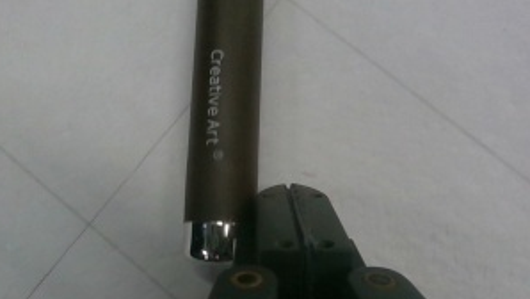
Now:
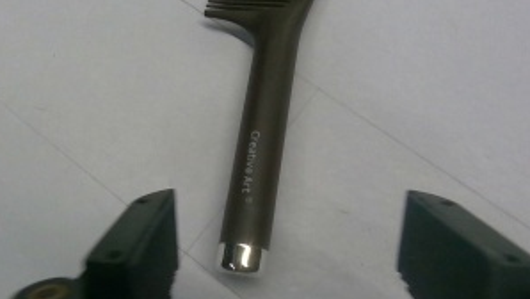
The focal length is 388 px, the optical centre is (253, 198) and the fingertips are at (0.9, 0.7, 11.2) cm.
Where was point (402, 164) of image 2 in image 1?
[394, 109]
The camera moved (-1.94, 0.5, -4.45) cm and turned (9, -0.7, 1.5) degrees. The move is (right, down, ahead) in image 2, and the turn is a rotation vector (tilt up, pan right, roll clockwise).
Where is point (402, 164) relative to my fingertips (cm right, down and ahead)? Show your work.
In image 1: (394, 109)
Lens distortion: small
Corrected for the turn = (394, 109) rotated by (-9, 0.7, -1.5) degrees = (394, 168)
Parallax in x = 394 - 402 = -8 px, too small to triangulate
Depth ≈ 16.4 cm
Right of the camera = (x - centre x) * depth / focal length = (402 - 253) * 16.4 / 388 = 6.3 cm
Down from the camera = (y - centre y) * depth / focal length = (164 - 198) * 16.4 / 388 = -1.4 cm
From the fingertips = (right, down, depth) - fingertips = (6.3, -1.4, 16.4) - (0.9, 0.7, 11.2) = (5.4, -2.1, 5.2) cm
Between the fingers? no
